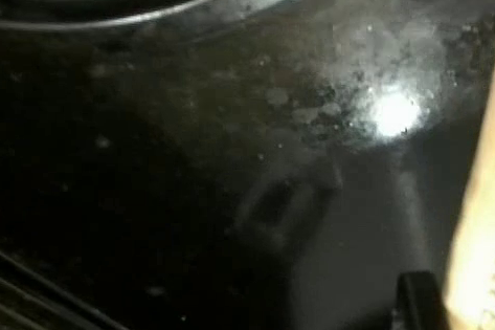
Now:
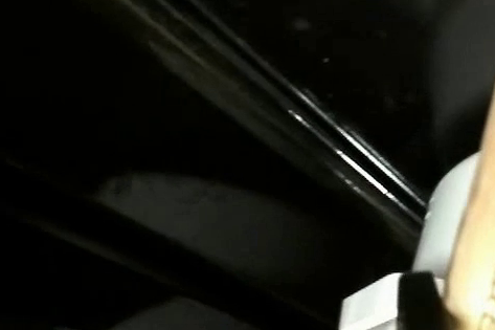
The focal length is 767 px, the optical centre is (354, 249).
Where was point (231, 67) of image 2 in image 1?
out of view
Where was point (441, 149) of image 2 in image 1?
out of view
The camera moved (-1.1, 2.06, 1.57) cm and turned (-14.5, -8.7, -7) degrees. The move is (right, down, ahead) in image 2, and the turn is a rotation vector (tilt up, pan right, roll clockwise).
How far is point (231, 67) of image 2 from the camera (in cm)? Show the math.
In image 1: out of view, so can't triangulate
Estimated depth: about 35.7 cm
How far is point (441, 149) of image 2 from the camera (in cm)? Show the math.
In image 1: out of view, so can't triangulate
Estimated depth: about 43.9 cm
